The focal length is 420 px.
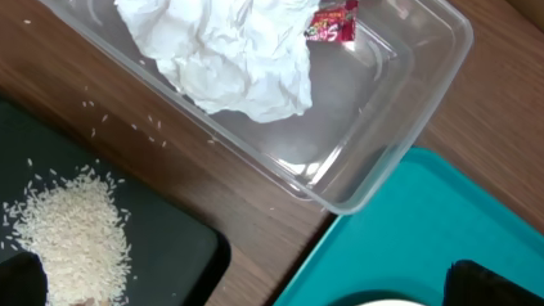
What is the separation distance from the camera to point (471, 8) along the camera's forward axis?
448 mm

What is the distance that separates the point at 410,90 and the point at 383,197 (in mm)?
113

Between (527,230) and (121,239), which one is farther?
(527,230)

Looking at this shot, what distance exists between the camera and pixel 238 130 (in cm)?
40.5

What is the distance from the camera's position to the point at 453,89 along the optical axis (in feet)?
1.46

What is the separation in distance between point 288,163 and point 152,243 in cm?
15.1

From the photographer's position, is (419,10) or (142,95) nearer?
(419,10)

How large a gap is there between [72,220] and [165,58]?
17.3cm

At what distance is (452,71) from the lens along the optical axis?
0.33 meters

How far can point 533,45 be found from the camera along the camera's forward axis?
460 mm

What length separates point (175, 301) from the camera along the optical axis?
401 mm

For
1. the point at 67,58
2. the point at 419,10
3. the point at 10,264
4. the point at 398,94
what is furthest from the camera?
the point at 398,94

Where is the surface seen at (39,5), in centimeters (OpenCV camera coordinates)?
(-22.1, -14.0, 37.5)

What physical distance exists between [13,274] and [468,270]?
0.306 feet

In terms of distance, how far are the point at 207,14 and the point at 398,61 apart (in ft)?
0.65

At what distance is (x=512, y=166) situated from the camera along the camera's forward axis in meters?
0.46

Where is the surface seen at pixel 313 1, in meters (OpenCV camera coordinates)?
(0.035, -0.129, 0.350)

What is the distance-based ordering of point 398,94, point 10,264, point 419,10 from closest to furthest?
1. point 10,264
2. point 419,10
3. point 398,94

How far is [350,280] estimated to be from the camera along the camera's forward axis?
0.43 meters

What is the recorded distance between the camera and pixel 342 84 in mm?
420

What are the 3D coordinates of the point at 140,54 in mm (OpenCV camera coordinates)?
(-124, -93, 384)

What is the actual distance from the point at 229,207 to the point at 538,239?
320 millimetres

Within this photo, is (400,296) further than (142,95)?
Yes
